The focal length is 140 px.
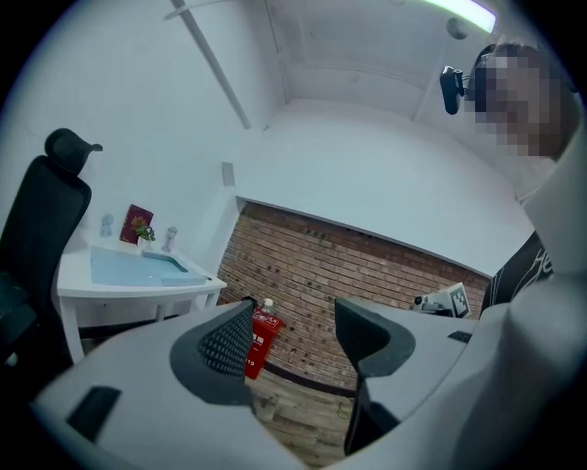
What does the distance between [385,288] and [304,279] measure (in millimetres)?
654

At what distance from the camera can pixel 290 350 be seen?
3.071 feet

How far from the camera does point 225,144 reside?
3.448 feet

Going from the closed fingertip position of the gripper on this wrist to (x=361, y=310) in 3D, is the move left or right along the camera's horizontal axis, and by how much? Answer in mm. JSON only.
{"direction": "right", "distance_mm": 29}

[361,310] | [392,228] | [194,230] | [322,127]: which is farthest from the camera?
[322,127]

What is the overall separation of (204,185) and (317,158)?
1025mm

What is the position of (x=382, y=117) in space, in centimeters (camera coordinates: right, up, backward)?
(102.0, 134.2, -116.2)

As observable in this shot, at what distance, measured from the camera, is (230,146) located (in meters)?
1.112

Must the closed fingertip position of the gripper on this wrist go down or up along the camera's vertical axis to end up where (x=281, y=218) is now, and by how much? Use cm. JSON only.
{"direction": "up", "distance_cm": 18.4}

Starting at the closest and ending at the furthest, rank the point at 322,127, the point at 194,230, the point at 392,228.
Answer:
the point at 392,228 < the point at 194,230 < the point at 322,127

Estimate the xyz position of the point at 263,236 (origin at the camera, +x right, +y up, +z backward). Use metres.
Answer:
(-0.276, -0.028, -1.232)

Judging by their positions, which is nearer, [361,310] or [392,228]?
[361,310]

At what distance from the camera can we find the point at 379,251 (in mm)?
1014

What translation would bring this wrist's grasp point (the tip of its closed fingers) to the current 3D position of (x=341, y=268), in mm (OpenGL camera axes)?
(366, -225, -930)

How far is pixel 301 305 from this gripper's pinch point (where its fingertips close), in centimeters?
104.9

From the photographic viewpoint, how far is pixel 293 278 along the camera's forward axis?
1088 millimetres

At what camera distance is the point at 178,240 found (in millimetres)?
918

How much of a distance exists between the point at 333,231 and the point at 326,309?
0.630 meters

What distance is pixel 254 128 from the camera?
4.088 feet

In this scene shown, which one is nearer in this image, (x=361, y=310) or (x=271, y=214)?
(x=361, y=310)

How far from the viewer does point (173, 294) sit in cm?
42.2

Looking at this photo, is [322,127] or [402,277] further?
[322,127]

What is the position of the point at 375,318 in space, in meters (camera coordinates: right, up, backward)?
(0.040, -0.042, -0.055)

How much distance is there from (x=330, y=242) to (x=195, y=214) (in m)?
1.157

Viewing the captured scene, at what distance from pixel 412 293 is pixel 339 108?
2090mm

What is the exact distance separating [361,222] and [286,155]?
0.925 m

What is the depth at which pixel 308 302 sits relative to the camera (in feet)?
3.340
